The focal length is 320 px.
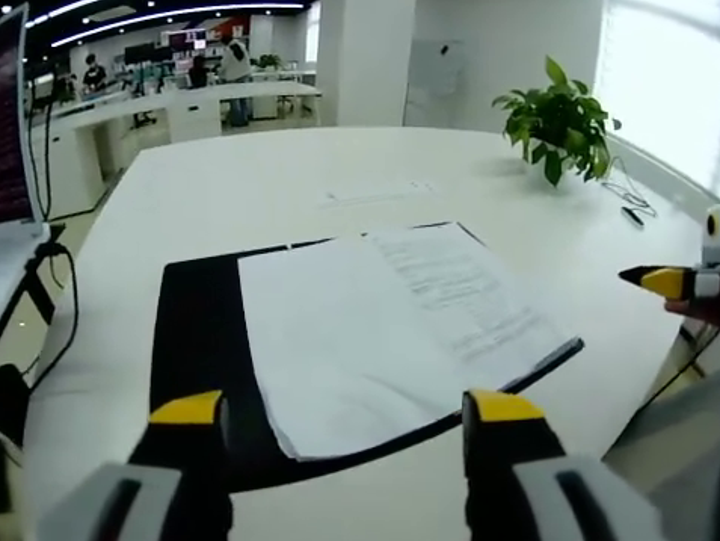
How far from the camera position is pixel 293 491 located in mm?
201

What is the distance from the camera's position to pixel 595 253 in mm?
535

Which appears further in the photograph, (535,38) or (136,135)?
(136,135)

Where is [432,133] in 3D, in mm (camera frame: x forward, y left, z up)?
(1184, -300, 549)

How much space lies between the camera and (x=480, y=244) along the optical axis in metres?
0.51

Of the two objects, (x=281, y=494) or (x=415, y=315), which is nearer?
(x=281, y=494)

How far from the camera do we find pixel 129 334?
0.961ft

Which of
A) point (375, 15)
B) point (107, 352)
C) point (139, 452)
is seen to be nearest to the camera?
point (139, 452)

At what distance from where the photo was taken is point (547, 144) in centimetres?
73.9

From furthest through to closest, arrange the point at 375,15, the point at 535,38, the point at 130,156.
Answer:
1. the point at 130,156
2. the point at 375,15
3. the point at 535,38

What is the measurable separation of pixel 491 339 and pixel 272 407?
9.51 inches

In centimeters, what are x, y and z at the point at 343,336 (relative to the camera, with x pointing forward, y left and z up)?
(33.1, 1.7, -6.9)

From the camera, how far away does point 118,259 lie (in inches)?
15.53

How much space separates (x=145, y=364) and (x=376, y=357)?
0.24 meters

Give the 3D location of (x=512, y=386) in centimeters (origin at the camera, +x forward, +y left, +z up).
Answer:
(29.3, -16.1, -12.3)

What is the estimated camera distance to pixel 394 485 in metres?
0.21

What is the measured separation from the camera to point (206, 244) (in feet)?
1.47

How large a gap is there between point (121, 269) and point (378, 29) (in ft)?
9.68

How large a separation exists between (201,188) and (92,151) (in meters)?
2.42

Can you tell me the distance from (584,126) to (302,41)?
7573mm

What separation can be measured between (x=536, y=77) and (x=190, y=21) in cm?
660.4

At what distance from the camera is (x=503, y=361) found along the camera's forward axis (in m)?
0.31

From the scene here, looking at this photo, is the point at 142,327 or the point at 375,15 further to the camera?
the point at 375,15
